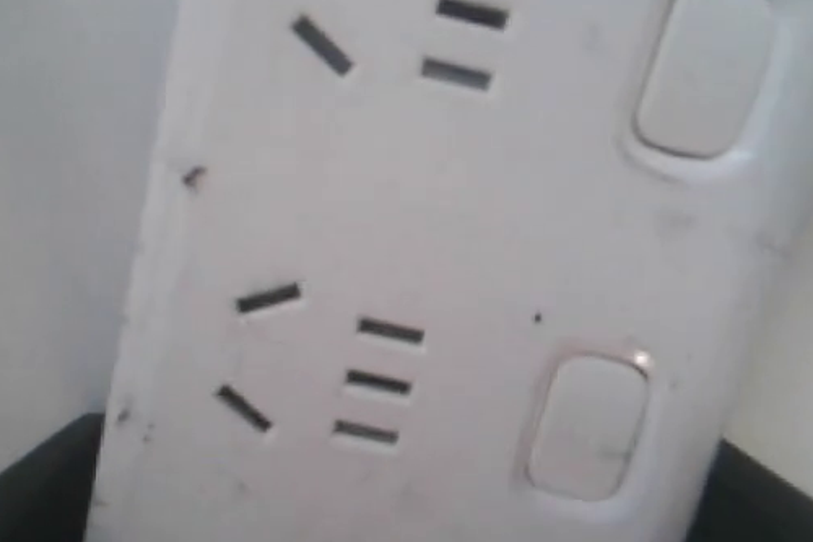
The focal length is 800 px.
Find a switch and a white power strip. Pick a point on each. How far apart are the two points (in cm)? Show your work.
Switch: at (589, 428), depth ≈ 8.2 cm
White power strip: at (491, 152), depth ≈ 7.6 cm
Gap across the image ≈ 3.0 cm
Depth gap = 8.2 - 7.6 = 0.6 cm
Total distance = sqrt(gap across the image^2 + depth gap^2) = sqrt(3.0^2 + 0.6^2) = 3.1 cm
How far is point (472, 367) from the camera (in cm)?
8.0
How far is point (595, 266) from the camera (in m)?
0.078
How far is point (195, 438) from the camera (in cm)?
8.3
